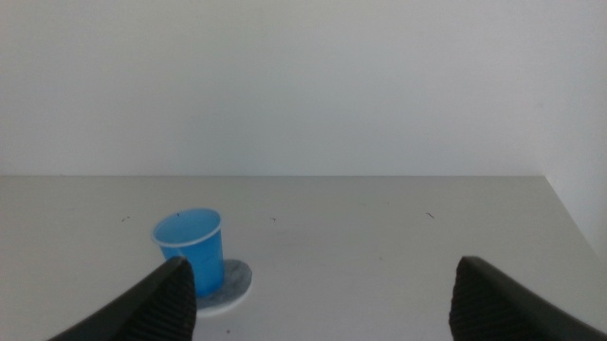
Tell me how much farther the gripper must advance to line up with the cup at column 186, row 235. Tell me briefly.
Something like 11.3 in.
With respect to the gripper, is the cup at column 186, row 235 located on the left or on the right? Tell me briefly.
Easy: left.
